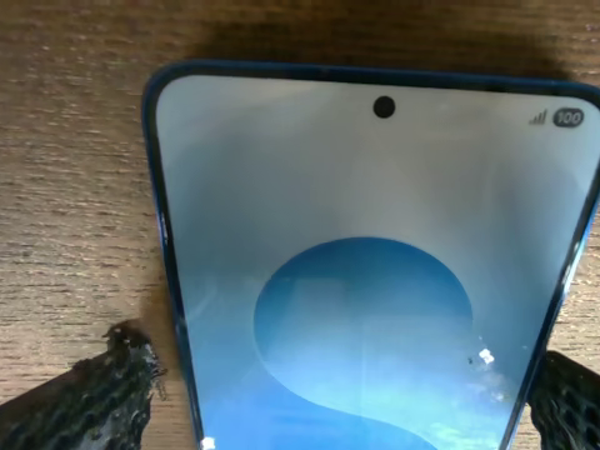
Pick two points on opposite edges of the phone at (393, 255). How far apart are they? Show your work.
Actual span ~ 7.8 cm
Opposite edges: (164, 255), (580, 255)
Span in pixels = 580 - 164 = 416 px
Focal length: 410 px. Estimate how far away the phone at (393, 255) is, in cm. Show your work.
Distance = focal length * actual span / span in pixels = 410 * 7.8 / 416 = 7.7 cm
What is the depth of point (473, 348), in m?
0.085
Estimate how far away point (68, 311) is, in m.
0.092
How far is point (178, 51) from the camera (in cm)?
6.8
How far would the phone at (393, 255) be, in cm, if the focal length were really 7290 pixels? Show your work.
Distance = focal length * actual span / span in pixels = 7290 * 7.8 / 416 = 136.7 cm
